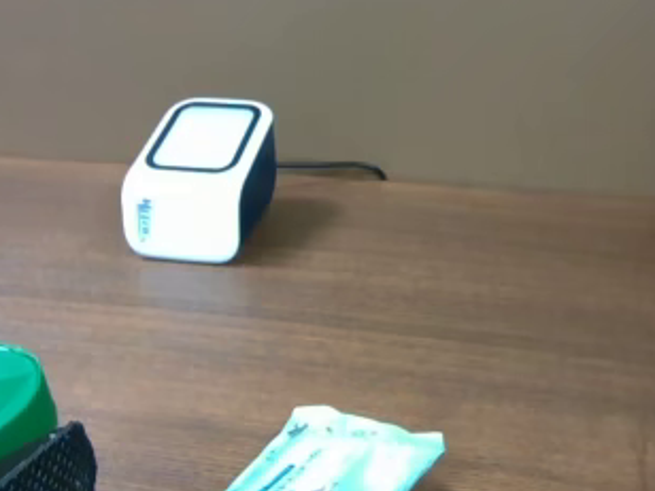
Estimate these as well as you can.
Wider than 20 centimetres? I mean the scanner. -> no
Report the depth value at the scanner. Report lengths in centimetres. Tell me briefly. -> It's 49.0 centimetres away.
